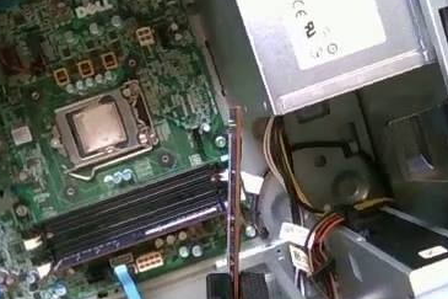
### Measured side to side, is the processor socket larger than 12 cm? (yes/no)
no

